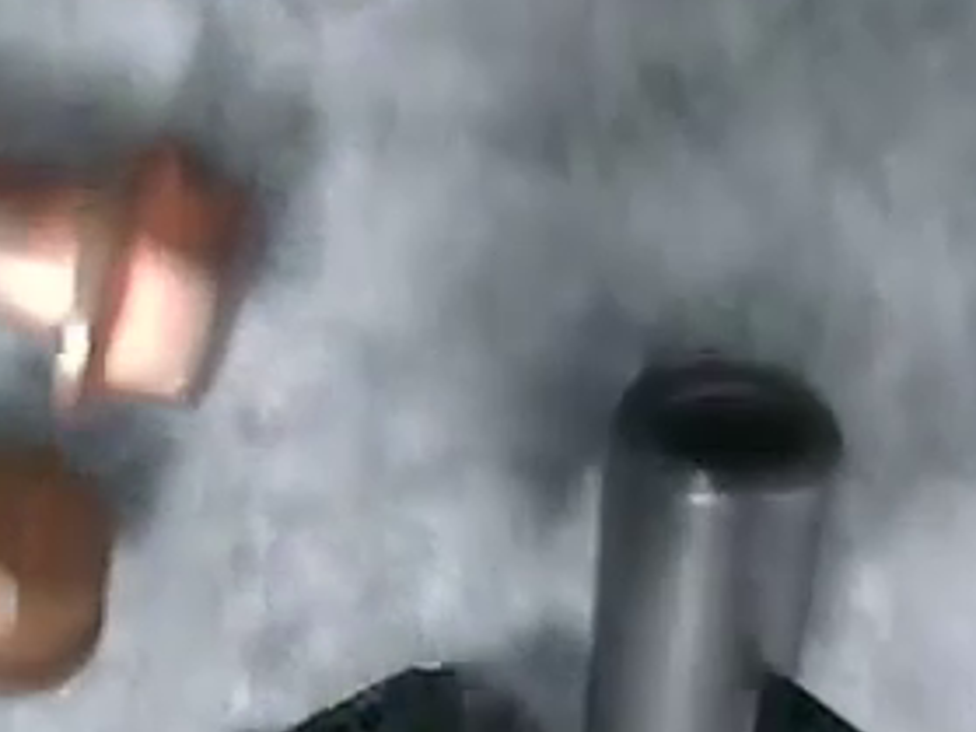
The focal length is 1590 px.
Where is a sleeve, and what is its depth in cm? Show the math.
Location: (711, 544)
Endpoints: (595, 569), (812, 607)
Apparent size = sqrt((812 - 595)^2 + (607 - 569)^2) = 220 px
Physical size ≈ 1.8 cm
Depth = focal length * physical size / apparent size = 1590 * 1.8 / 220 = 13.0 cm
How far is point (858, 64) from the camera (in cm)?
11.1
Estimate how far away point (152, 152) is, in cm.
11.4
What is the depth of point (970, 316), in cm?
12.2
